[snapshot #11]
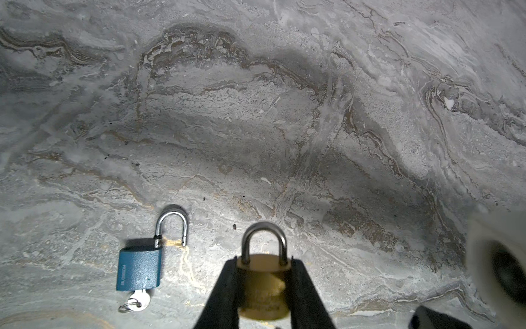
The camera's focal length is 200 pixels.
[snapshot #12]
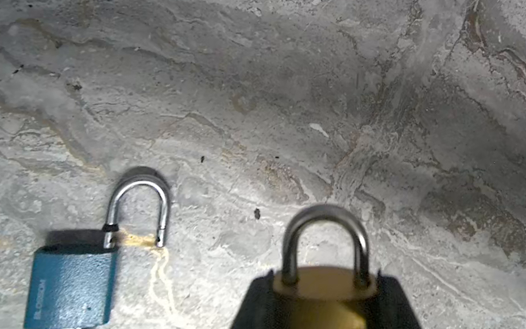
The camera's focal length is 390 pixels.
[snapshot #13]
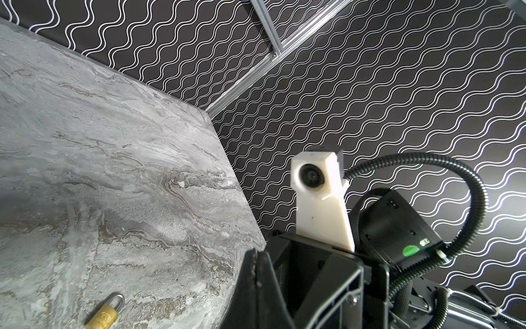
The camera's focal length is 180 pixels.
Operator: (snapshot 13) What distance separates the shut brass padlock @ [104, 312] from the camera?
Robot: About 232 mm.
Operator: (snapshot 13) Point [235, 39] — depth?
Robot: About 621 mm from the camera.
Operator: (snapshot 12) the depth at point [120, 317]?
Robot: 247 mm.
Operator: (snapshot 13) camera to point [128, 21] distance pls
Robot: Somewhere near 439 mm.
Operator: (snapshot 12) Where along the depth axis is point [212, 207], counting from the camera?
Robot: About 246 mm.
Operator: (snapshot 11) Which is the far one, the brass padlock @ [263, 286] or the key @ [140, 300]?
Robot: The key, I'd say.
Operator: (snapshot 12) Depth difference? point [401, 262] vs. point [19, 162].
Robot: Around 41 mm deeper.
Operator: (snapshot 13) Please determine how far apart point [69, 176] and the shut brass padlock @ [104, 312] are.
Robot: Roughly 190 mm.
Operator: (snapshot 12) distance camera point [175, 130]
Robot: 237 mm, roughly.
